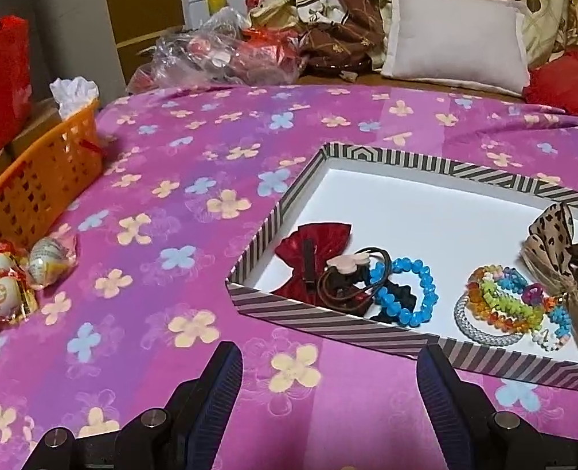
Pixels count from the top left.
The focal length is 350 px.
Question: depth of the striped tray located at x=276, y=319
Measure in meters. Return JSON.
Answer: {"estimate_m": 0.254}

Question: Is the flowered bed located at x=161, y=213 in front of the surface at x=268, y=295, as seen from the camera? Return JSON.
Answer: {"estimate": false}

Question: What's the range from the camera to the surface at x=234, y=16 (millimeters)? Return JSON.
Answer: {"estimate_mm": 873}

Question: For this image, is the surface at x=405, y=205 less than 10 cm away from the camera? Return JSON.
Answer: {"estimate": false}

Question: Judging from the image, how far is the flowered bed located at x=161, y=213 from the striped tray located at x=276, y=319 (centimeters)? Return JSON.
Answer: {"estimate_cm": 19.6}

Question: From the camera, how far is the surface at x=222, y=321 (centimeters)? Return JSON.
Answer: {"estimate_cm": 27.1}

